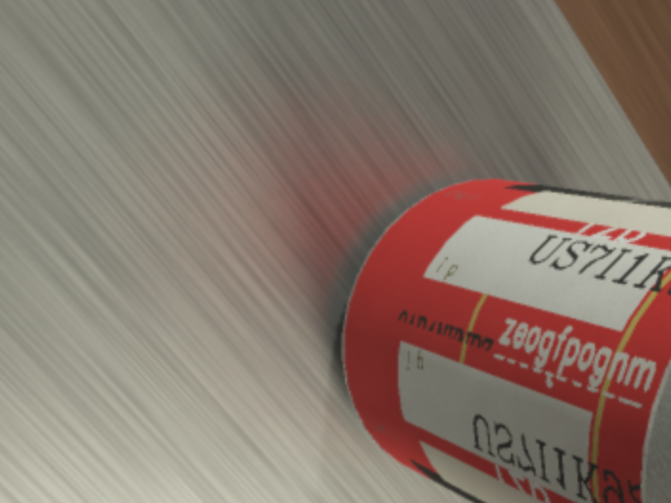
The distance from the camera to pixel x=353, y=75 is 11.5 in.
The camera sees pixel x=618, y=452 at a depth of 8.3 in.
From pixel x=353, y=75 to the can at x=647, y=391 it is 4.5 in.
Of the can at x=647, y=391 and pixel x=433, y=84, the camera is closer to the can at x=647, y=391.
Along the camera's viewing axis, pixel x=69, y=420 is 10.7 in out.
